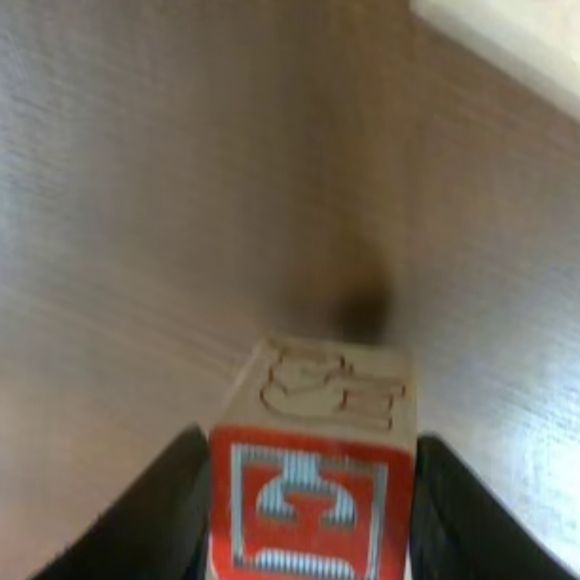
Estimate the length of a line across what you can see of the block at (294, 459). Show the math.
True size ≈ 2.7 cm
Endpoints: (213, 459), (412, 459)
Apparent size = 412 − 213 = 199 px
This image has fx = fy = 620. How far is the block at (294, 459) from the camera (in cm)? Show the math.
Depth = focal length × true size / apparent size = 620 × 2.7 / 199 = 8.4 cm
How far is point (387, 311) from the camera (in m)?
0.12
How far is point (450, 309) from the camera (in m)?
0.12
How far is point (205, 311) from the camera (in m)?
0.13
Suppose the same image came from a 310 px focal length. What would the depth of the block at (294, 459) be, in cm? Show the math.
Depth = focal length × true size / apparent size = 310 × 2.7 / 199 = 4.2 cm
